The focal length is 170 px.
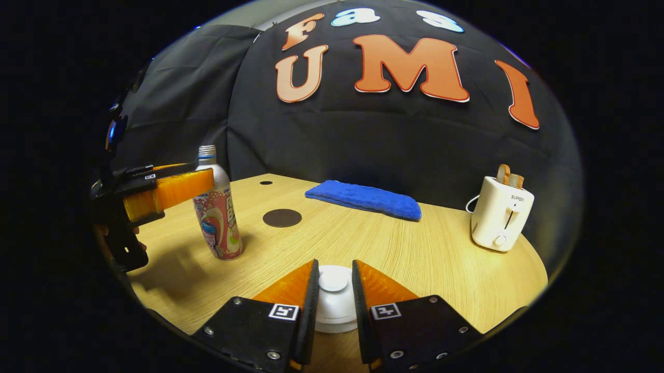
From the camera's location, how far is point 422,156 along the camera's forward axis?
0.465 m

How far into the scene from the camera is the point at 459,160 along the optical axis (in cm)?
40.1

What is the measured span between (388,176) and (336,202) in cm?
21.1

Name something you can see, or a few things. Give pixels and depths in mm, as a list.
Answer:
- white lid (333, 282): 123 mm
- dark coaster (282, 217): 408 mm

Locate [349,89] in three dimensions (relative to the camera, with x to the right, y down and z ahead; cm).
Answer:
(5.5, -40.9, 48.6)

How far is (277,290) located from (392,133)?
1.774 ft

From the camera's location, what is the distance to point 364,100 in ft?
1.571

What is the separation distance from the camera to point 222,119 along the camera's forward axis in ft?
2.395

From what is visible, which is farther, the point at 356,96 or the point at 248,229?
the point at 356,96

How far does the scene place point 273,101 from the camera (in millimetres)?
654

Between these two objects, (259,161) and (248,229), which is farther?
(259,161)

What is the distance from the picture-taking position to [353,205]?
19.09 inches

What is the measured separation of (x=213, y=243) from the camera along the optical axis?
0.667ft

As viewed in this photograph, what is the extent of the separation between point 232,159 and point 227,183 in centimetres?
83.8

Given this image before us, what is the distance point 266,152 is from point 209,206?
2.293 ft

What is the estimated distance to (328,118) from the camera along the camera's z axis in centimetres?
57.0

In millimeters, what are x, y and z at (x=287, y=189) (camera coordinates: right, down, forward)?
(-176, -5, 609)

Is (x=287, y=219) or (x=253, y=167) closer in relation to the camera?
(x=287, y=219)
